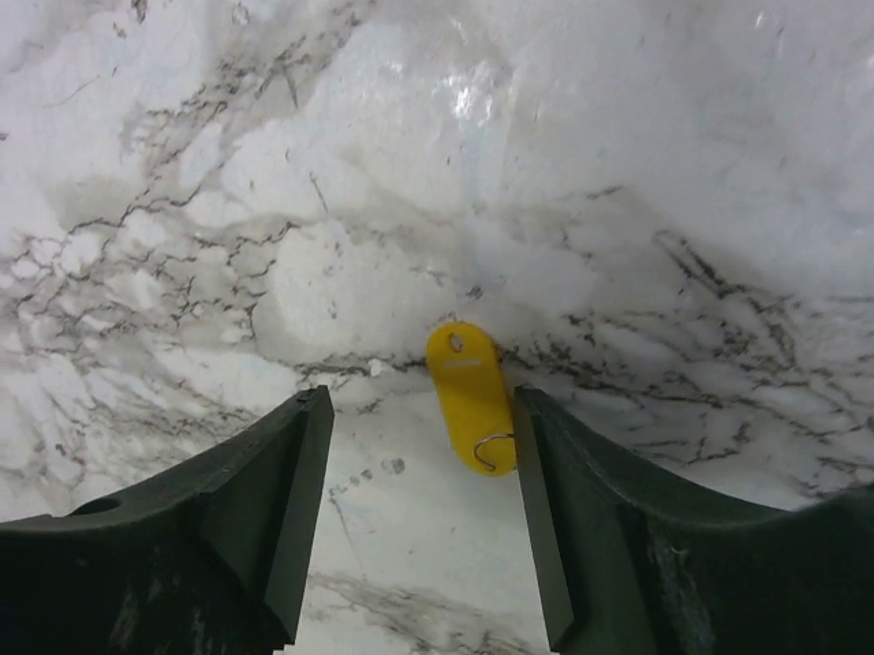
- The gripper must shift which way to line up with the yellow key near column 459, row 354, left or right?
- Right.
